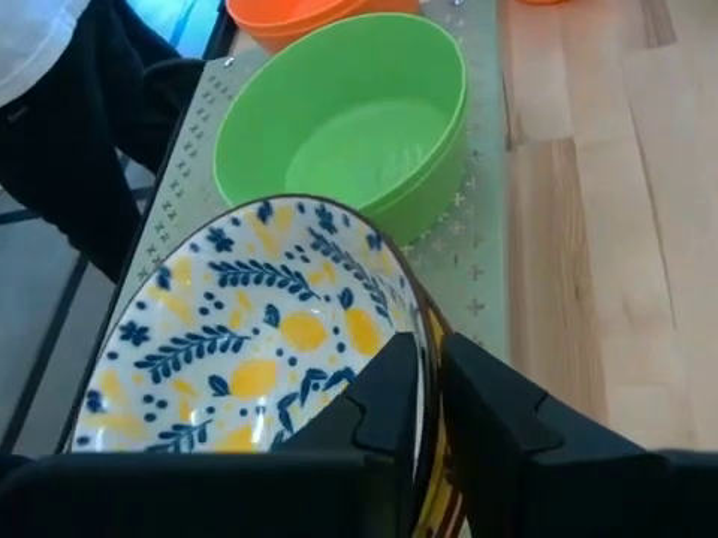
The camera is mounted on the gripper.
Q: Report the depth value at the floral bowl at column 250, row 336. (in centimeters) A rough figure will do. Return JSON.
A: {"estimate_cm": 16}
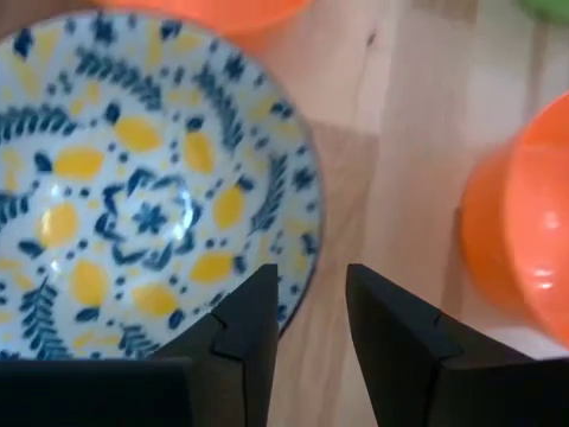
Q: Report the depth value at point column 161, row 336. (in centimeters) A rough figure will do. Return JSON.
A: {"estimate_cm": 15}
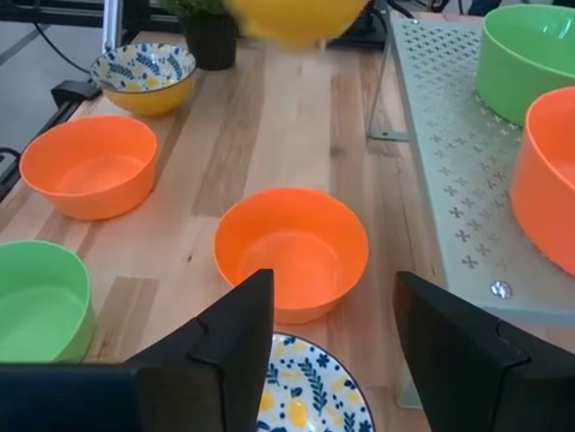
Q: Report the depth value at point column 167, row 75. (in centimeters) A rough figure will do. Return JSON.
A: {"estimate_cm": 51}
